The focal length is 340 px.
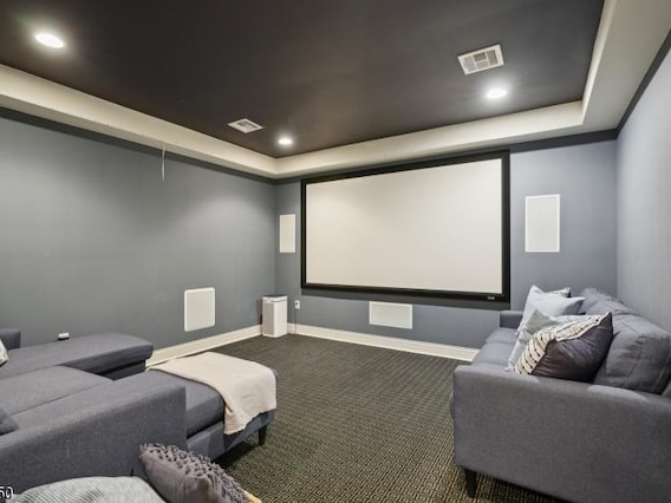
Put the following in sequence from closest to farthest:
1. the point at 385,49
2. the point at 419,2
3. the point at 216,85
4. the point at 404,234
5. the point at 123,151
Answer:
the point at 419,2 < the point at 385,49 < the point at 216,85 < the point at 123,151 < the point at 404,234

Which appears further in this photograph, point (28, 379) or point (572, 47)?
point (572, 47)

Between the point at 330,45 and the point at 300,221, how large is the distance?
3257 millimetres

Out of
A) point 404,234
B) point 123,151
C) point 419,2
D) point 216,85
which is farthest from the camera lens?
point 404,234

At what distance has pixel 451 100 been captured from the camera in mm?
3362

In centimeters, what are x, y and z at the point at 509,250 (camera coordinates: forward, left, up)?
(392, -196, 1)

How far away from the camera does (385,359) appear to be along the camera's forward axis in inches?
163

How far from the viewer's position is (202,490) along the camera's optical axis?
1.03 metres

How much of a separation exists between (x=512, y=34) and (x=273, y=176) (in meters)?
3.84

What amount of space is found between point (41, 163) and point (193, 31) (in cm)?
204

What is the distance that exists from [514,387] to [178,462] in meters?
1.51

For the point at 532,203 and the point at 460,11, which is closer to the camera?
the point at 460,11

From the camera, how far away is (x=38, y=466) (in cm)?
115

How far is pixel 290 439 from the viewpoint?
7.78ft

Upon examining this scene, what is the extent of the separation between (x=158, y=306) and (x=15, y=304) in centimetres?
130

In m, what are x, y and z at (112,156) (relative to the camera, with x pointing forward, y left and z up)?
(3.59, 2.37, 1.01)

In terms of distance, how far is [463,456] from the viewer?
181 centimetres

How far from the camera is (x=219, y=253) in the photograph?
15.6 ft

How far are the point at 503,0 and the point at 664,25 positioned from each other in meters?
0.83

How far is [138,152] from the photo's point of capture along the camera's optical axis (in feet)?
12.5

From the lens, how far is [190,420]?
180 cm

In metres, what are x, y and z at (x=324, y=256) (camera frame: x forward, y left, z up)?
(5.26, 0.18, -0.08)

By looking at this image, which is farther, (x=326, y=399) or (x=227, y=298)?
(x=227, y=298)
